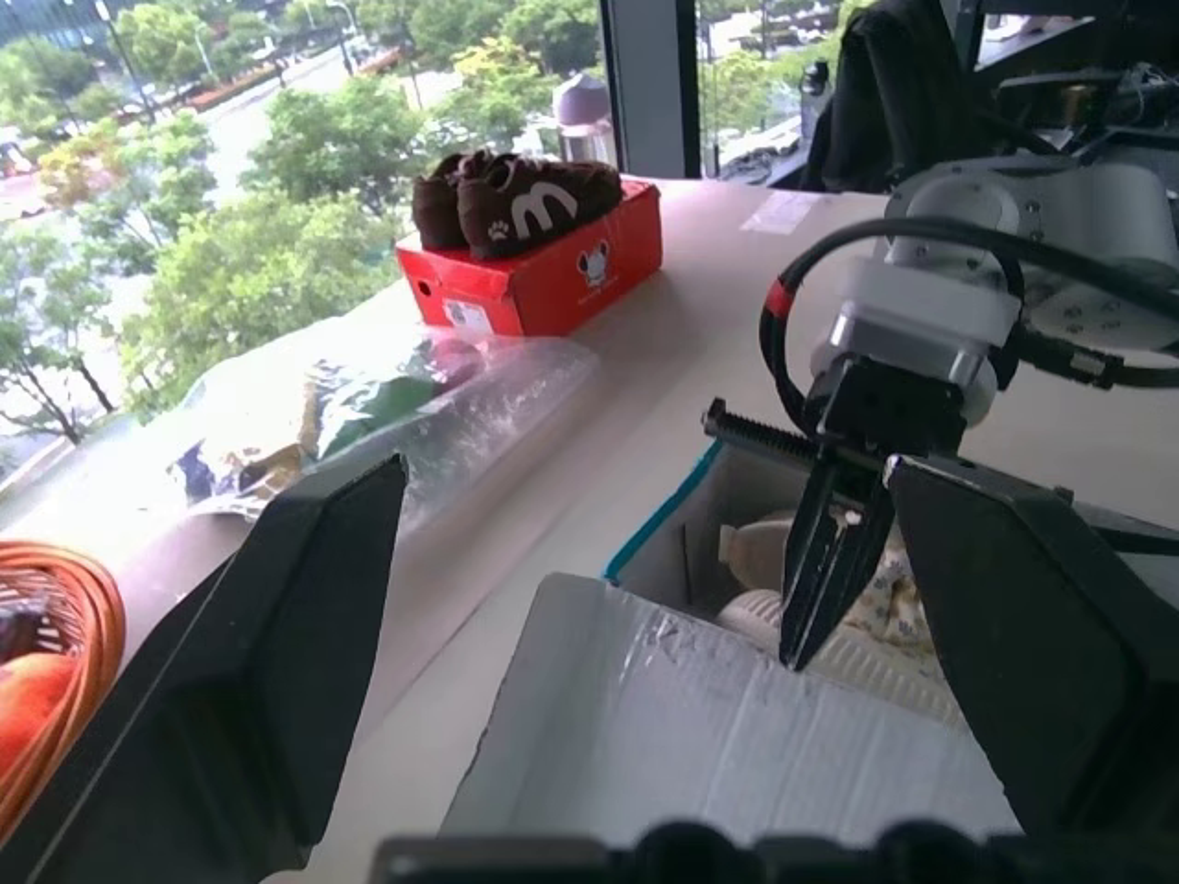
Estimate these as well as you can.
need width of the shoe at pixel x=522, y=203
0.063 m.
